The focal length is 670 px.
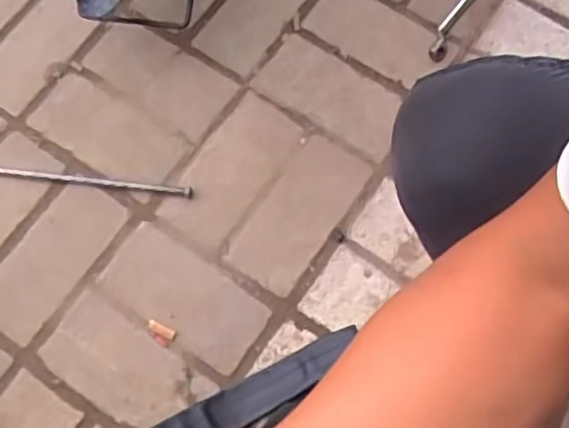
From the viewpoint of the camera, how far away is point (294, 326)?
2.398 ft

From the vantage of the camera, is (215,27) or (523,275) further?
(215,27)

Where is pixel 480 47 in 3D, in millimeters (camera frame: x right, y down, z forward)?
(242, -206, 814)

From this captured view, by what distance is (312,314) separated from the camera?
73.5 cm

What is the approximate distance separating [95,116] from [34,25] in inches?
5.61

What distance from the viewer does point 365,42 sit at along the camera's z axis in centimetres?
81.7

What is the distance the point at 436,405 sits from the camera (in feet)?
0.996

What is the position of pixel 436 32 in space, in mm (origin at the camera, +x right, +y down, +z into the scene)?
(186, -222, 806)

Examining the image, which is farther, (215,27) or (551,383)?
(215,27)

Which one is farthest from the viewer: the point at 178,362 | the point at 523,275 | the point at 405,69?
the point at 405,69

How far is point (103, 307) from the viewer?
0.746m

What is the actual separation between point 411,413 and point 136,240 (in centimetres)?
51.3

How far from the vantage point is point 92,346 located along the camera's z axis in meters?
0.737

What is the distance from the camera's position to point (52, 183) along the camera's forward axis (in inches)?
30.78

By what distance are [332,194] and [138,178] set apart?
0.736 ft

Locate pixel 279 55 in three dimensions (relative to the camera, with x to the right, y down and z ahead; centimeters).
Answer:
(-0.6, -19.6, 82.4)

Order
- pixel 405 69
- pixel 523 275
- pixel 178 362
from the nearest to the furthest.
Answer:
pixel 523 275 → pixel 178 362 → pixel 405 69

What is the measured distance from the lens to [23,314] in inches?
29.33

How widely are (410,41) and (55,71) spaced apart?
1.426 ft

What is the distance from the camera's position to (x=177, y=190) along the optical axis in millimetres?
776

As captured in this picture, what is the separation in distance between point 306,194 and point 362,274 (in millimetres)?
111

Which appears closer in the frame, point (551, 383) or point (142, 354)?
point (551, 383)

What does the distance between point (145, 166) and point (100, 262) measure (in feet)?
0.392
